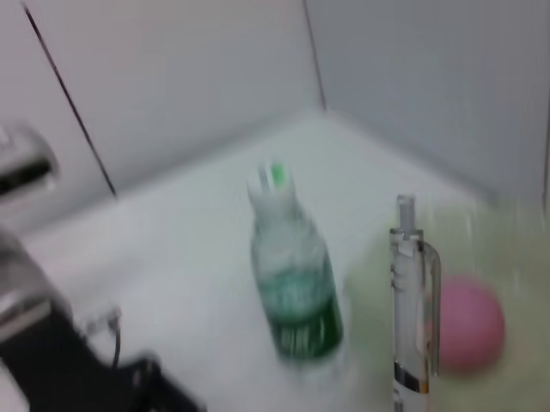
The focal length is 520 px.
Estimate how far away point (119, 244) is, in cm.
65.3
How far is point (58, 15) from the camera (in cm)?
65.1
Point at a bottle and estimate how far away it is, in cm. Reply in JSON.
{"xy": [297, 292], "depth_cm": 37.0}
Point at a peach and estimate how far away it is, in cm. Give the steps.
Position in the image: (468, 323)
Opposite edges: (472, 280), (472, 372)
Span in the image = 372 - 280 = 92 px
Real span ≈ 6.8 cm
Distance from the camera = focal length · real span / span in the image = 520 · 6.8 / 92 = 38.4 cm
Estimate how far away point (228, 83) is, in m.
0.768
